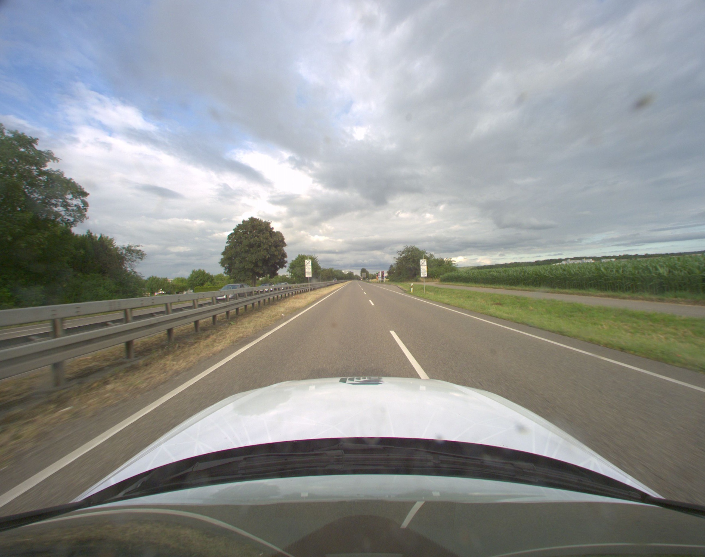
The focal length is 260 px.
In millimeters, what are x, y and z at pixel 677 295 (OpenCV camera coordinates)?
(13864, 809, 11422)

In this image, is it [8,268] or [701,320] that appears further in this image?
[8,268]

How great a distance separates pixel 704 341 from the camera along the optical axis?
6317 millimetres

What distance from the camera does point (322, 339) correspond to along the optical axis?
6.76 metres

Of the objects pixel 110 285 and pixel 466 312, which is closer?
pixel 466 312

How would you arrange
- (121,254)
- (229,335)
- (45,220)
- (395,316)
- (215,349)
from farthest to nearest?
(121,254) → (45,220) → (395,316) → (229,335) → (215,349)

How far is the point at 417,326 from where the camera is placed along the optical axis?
8.36 m

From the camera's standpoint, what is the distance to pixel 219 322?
32.2ft

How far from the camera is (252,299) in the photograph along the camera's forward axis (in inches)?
505

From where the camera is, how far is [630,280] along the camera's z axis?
14.1 meters

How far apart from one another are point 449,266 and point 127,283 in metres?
56.2

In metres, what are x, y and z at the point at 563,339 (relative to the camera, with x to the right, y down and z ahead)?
(4.92, 1.47, 6.32)

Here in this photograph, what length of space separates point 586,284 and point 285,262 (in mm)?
47680

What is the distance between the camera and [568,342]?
20.0ft

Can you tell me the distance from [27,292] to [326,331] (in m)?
19.5

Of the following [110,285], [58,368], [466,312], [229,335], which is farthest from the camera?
[110,285]

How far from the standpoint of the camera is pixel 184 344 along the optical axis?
20.8 ft

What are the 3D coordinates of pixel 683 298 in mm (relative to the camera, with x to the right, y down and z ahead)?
(13607, 892, 11002)

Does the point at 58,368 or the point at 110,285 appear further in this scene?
the point at 110,285

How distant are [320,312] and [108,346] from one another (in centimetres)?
844

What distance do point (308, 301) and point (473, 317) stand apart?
12.1 m

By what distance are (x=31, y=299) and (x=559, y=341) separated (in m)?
25.3

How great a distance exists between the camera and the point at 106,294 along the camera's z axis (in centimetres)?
1920
